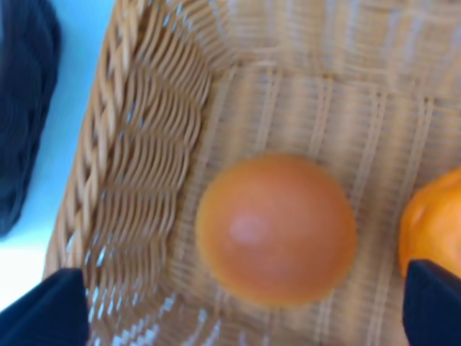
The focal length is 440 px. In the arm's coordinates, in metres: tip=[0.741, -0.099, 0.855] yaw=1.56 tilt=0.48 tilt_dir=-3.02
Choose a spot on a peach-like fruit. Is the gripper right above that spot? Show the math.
Peach-like fruit: at (276, 230)
Where the gripper would land: (243, 258)
Gap right in the image: about 0.014 m
Gap up in the image: about 0.012 m
Image right, in the arm's axes = (cos(yaw), sin(yaw)) = (cos(1.56), sin(1.56)) = (0.011, 1.000)
Image up, in the arm's axes = (-sin(yaw), cos(yaw)) = (-1.000, 0.011)
Move = gap right * image right + gap up * image up = 0.014 * (0.011, 1.000) + 0.012 * (-1.000, 0.011) = (-0.012, 0.014) m
New position = tip + move = (0.741, -0.099) + (-0.012, 0.014) = (0.729, -0.085) m
Length of the move = sqrt((-0.012)^2 + 0.014^2) = 0.018 m
Lined up (within 0.02 m)? 0.018 < 0.02, so yes
